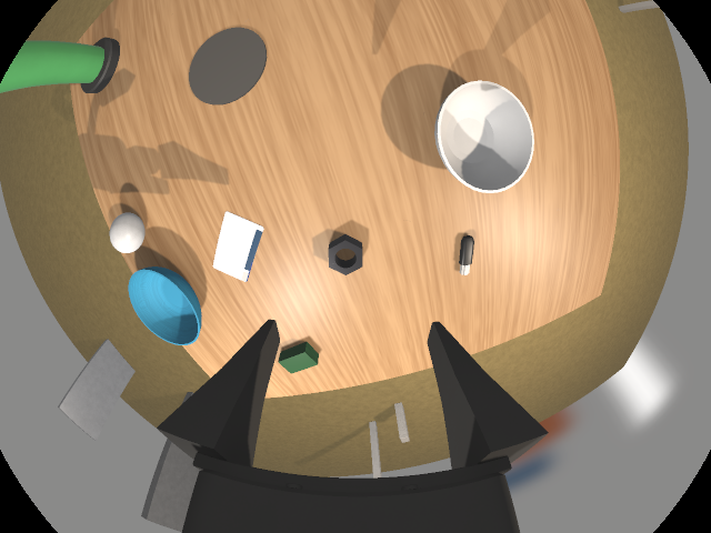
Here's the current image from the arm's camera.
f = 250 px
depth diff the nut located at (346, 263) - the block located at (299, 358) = -57 millimetres
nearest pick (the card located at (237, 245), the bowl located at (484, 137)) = the bowl
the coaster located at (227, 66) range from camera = 183 millimetres
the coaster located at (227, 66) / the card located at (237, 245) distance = 220 millimetres
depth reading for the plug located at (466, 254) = 293 millimetres
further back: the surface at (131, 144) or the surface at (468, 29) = the surface at (131, 144)
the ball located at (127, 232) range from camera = 223 millimetres
